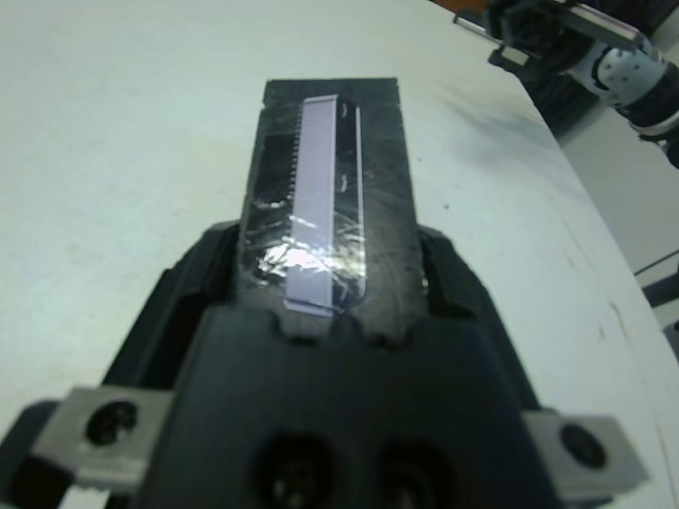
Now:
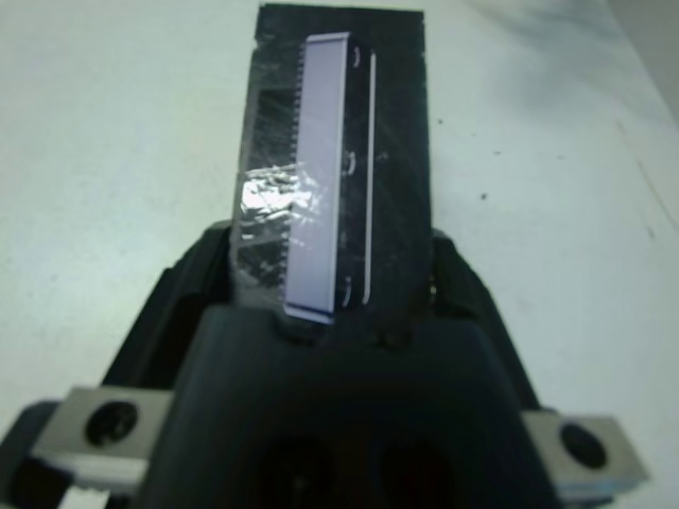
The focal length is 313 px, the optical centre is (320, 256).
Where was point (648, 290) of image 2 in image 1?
[561, 302]
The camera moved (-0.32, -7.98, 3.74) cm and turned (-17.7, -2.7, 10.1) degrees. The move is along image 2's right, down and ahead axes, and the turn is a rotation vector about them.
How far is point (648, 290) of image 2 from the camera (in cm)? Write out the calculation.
Match in image 1: (561, 302)
Lens distortion: too large to triangulate
Depth by eye ≈ 16.1 cm
